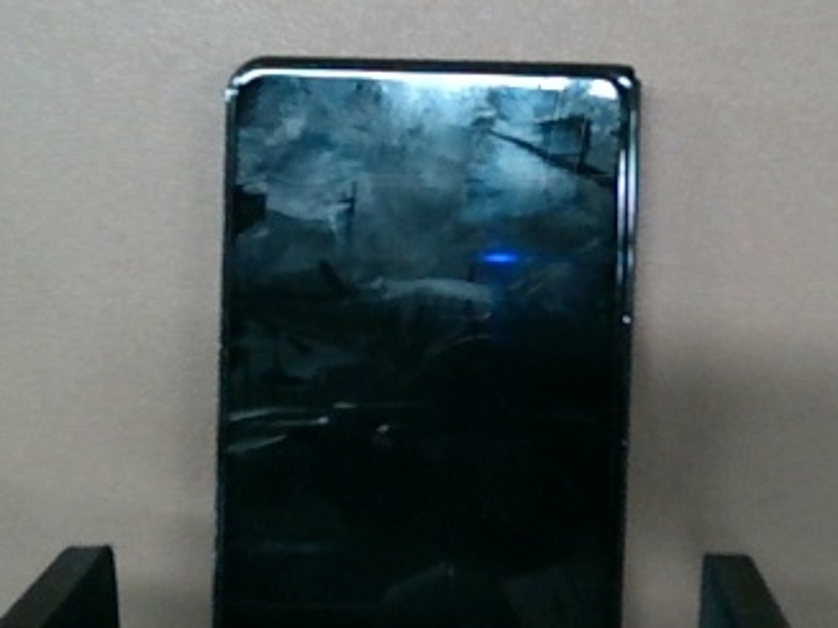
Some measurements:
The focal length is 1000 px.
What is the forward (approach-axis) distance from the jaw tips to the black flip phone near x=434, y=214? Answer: 0.9 cm
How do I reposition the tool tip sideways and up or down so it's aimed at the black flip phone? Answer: right: 0.3 cm / up: 6.0 cm
